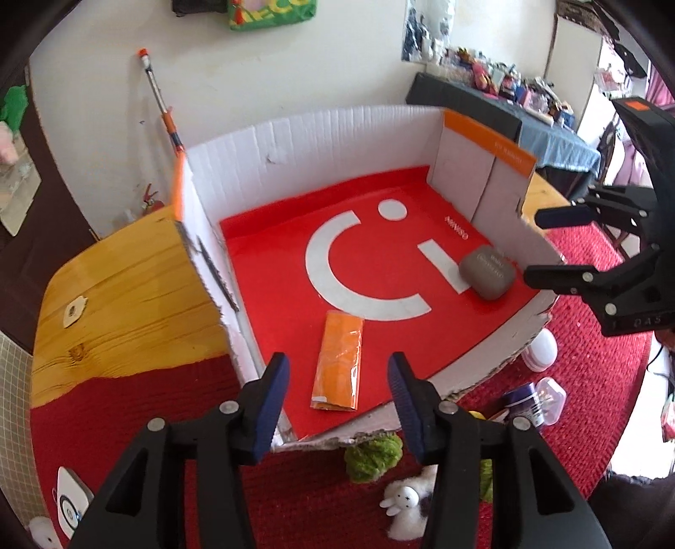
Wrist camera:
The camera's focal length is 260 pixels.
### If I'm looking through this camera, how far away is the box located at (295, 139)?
Roughly 197mm from the viewpoint.

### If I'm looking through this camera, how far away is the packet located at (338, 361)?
Roughly 160mm from the viewpoint.

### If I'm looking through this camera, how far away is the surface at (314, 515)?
Roughly 116mm from the viewpoint.

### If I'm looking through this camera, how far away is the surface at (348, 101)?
Roughly 983mm from the viewpoint.

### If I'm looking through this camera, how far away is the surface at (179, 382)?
Roughly 161mm from the viewpoint.

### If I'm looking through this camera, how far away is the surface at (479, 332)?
Roughly 183mm from the viewpoint.

